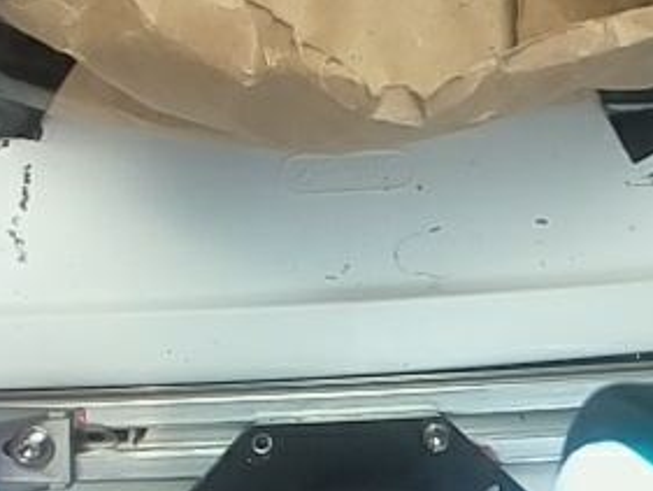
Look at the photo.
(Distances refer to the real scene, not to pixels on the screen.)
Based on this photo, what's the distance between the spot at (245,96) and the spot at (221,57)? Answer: About 1.1 cm
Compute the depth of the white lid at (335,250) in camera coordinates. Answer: About 28.2 cm
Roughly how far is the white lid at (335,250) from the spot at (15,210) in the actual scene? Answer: About 12.0 cm
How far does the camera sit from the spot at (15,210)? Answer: About 27.5 cm
